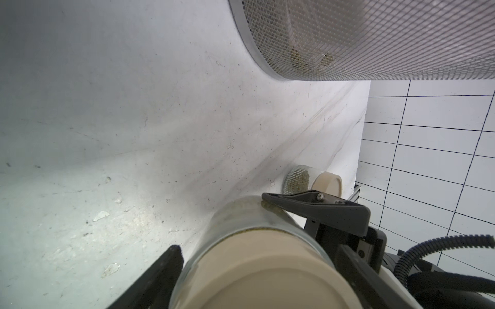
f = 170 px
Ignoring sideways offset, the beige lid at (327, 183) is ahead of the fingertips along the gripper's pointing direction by 15.4 cm.
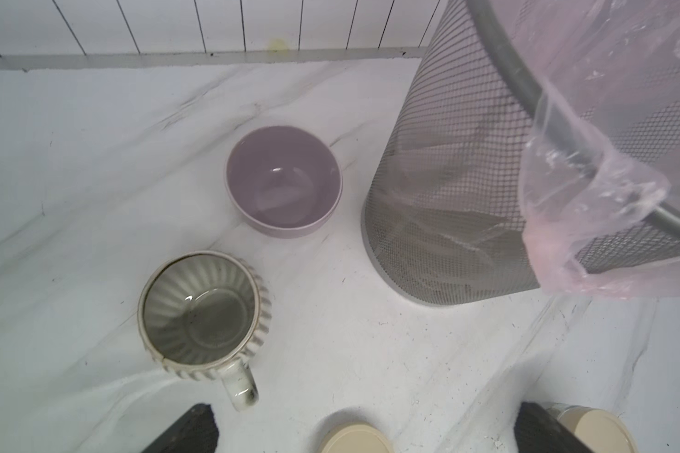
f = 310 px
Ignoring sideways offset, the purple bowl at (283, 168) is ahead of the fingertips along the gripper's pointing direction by 28.6 cm.
